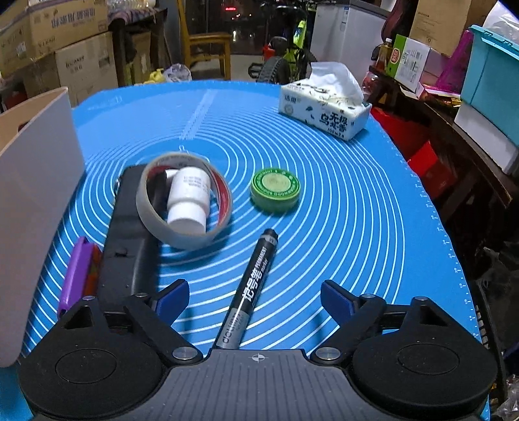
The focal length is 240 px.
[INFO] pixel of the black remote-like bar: [128, 227]
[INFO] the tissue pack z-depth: 12.9 in
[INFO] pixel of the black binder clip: black binder clip not visible
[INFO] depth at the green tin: 9.0 in
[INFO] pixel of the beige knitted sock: not in frame
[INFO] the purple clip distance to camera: 5.3 in
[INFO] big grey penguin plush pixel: big grey penguin plush not visible
